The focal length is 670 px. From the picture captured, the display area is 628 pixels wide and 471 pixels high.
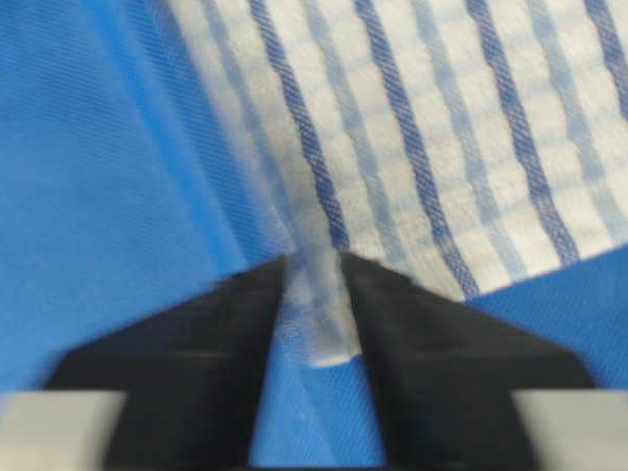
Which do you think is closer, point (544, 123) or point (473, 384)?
point (473, 384)

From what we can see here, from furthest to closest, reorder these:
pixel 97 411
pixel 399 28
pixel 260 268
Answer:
pixel 399 28 > pixel 260 268 > pixel 97 411

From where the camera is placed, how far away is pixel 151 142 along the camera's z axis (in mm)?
211

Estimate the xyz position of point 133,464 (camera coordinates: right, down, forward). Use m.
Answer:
(-0.021, 0.027, 0.077)

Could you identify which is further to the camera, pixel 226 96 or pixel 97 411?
pixel 226 96

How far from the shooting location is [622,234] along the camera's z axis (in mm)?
184

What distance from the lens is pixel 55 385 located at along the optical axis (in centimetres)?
7.9

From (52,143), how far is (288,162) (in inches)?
3.17

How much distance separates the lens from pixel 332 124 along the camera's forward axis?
0.197 m

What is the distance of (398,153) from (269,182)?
0.040m

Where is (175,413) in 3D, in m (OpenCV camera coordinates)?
(-0.016, 0.021, 0.078)

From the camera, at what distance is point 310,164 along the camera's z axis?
200mm

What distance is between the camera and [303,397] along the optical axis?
20.9cm

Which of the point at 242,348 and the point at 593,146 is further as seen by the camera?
the point at 593,146

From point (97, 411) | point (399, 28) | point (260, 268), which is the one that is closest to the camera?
point (97, 411)

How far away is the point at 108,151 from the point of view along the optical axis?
0.706ft

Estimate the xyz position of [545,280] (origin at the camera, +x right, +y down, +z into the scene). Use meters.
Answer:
(0.065, 0.013, 0.189)

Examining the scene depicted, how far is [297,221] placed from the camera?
202 millimetres

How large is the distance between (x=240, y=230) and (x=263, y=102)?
0.039 meters

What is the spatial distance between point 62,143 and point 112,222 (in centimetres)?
3.1

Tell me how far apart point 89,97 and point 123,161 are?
2.3 cm

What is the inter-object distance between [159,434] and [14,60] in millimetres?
182

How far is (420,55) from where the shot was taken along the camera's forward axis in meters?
0.189
